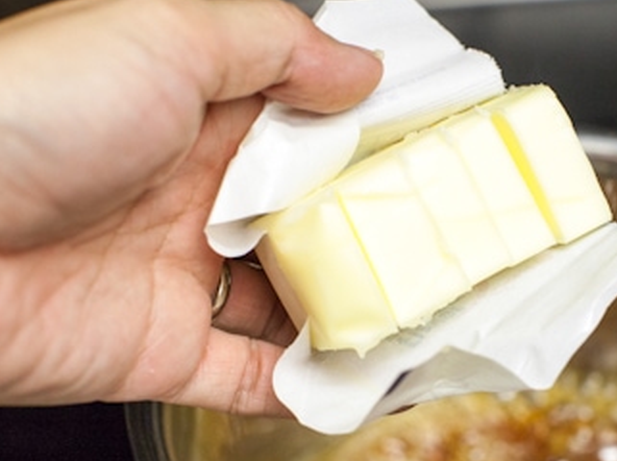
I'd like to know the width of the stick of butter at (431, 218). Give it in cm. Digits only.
4
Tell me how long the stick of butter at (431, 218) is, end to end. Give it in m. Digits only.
0.08
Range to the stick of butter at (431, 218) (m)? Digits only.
0.45
